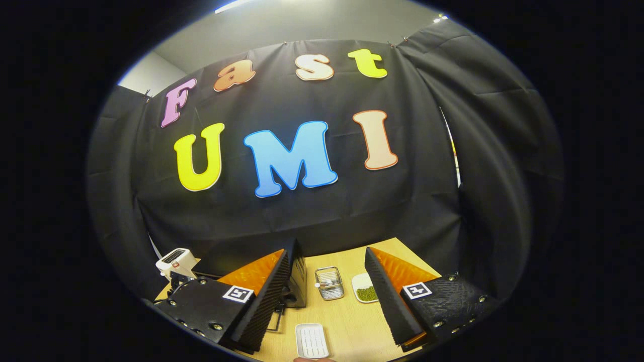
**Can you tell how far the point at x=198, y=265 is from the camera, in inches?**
Its depth is about 13 in.

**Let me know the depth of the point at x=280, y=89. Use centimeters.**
Estimated at 59 cm.

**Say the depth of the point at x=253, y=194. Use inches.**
Somewhere near 24 in.

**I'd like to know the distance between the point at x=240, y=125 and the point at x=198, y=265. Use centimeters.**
Roughly 62 cm.

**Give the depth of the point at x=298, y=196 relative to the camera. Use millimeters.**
629 mm.

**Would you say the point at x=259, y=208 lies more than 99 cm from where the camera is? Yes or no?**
No.

